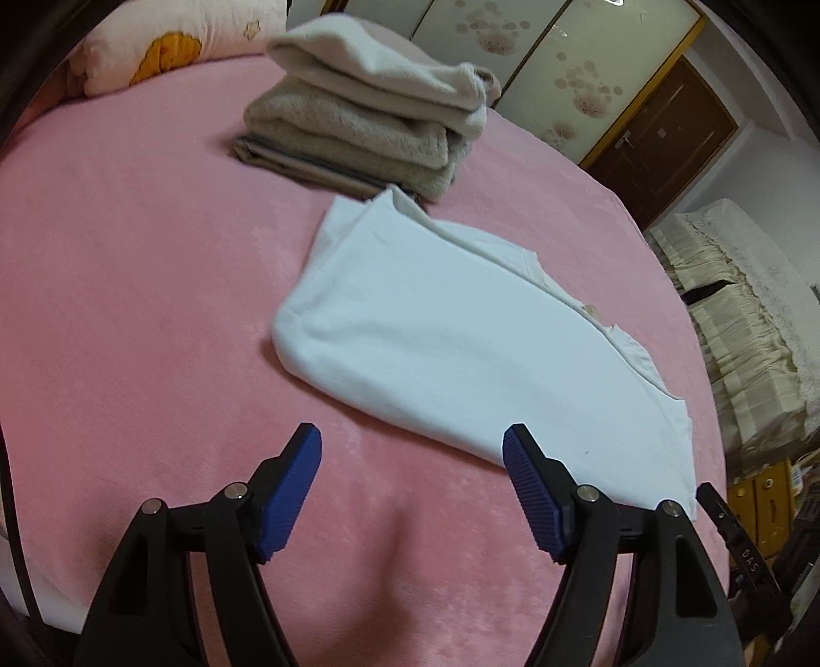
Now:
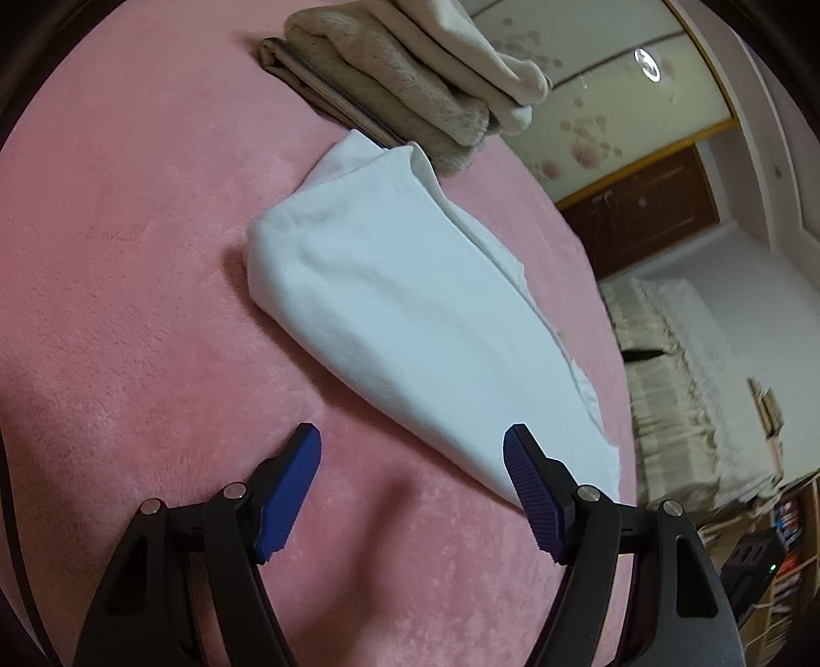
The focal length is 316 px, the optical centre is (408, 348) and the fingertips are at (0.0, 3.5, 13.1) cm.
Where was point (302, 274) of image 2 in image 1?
[314, 347]
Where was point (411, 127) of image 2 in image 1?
[387, 169]
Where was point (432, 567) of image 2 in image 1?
[464, 543]
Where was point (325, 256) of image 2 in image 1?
[328, 327]
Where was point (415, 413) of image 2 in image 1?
[430, 424]
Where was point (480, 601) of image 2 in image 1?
[516, 571]
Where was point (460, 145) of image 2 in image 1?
[434, 169]
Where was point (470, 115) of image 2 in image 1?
[427, 143]
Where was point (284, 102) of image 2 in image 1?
[272, 191]
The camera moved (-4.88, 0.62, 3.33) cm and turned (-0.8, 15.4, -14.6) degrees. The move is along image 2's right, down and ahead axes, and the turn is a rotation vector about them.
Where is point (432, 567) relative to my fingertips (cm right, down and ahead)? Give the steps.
In image 1: (464, 543)
Lens distortion: significant, but it mostly cancels in the depth
Without the rotation = (464, 543) rotated by (0.8, -15.4, 14.6) degrees = (329, 536)
Parallax in x = 329 - 432 = -103 px
Pixels from centre = 329 - 408 = -79 px
Depth = (focal length · move right - pixels from centre · move ahead) / parallax = (316 · (-4.88) - (-79) · 3.33) / (-103) = (-1542.08 - (-263.07)) / (-103) = -1279.01 / (-103) = 12.4 cm
Right of the camera ≈ 1.1 cm
Down from the camera ≈ 10.5 cm
From the fingertips = (right, down, depth) - fingertips = (1.1, 10.5, 12.4) - (0.0, 3.5, 13.1) = (1.1, 7.0, -0.7) cm
If I closed now, would that point be between the fingertips? no
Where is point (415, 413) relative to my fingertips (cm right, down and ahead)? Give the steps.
In image 1: (430, 424)
Lens distortion: small
Without the rotation = (430, 424) rotated by (0.8, -15.4, 14.6) degrees = (325, 413)
Parallax in x = 325 - 415 = -90 px
Pixels from centre = 325 - 408 = -83 px
Depth = (focal length · move right - pixels from centre · move ahead) / parallax = (316 · (-4.88) - (-83) · 3.33) / (-90) = (-1542.08 - (-276.39)) / (-90) = -1265.69 / (-90) = 14.1 cm
Right of the camera = (x - centre x) · depth / focal length = (415 - 408) · 14.1 / 316 = 0.3 cm
Down from the camera = (y - centre y) · depth / focal length = (413 - 348) · 14.1 / 316 = 2.9 cm
From the fingertips = (right, down, depth) - fingertips = (0.3, 2.9, 14.1) - (0.0, 3.5, 13.1) = (0.3, -0.6, 1.0) cm
If I closed now, would that point be between the fingertips? maybe
